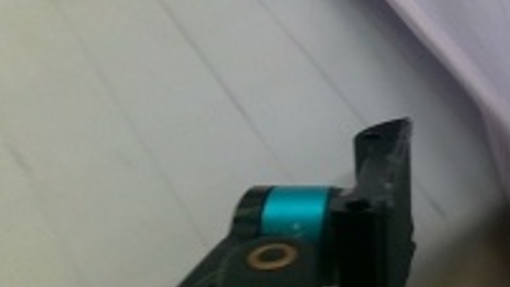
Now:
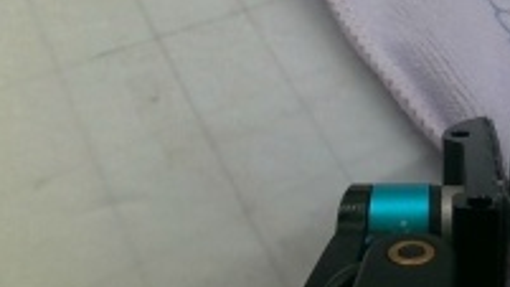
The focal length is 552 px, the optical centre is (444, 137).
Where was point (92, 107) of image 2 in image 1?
out of view
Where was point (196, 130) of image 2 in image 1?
out of view
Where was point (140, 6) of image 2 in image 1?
out of view
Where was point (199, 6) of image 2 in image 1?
out of view
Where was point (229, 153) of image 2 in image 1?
out of view
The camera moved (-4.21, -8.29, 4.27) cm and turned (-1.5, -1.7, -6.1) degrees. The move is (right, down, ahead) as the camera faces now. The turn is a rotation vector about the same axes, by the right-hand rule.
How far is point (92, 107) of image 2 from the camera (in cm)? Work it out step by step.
Match in image 1: out of view, so can't triangulate
Estimated depth ≈ 10.8 cm
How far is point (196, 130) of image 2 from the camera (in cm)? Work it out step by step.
Match in image 1: out of view, so can't triangulate
Estimated depth ≈ 11.0 cm
